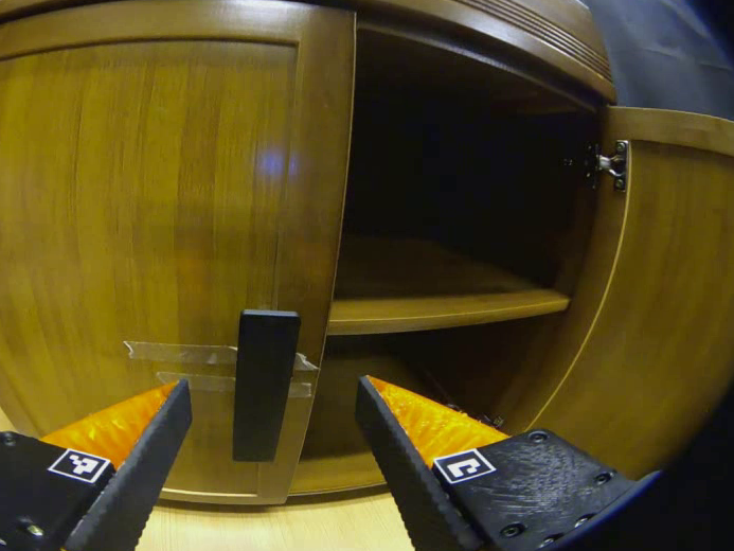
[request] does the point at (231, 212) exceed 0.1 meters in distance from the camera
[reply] Yep.
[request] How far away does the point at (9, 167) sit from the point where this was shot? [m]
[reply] 0.093 meters.
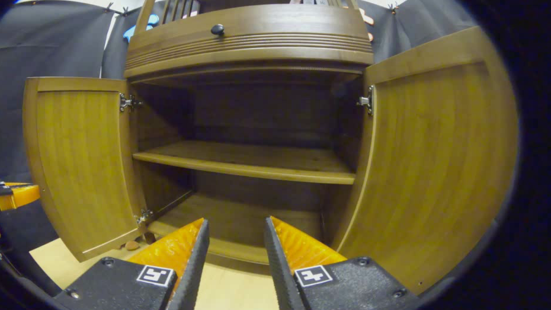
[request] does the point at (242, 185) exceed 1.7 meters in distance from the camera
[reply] Nope.
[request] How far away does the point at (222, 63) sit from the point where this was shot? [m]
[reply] 0.300 meters.
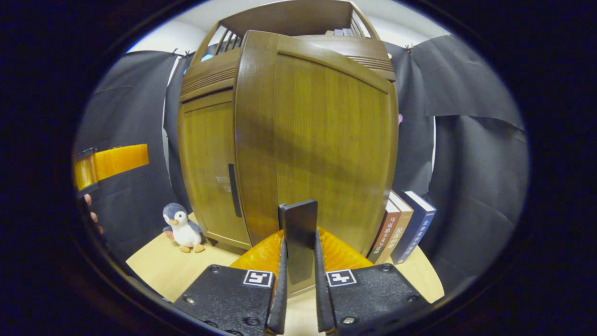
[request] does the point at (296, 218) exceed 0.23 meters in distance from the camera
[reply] Nope.
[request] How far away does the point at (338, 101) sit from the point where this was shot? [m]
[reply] 0.163 meters.
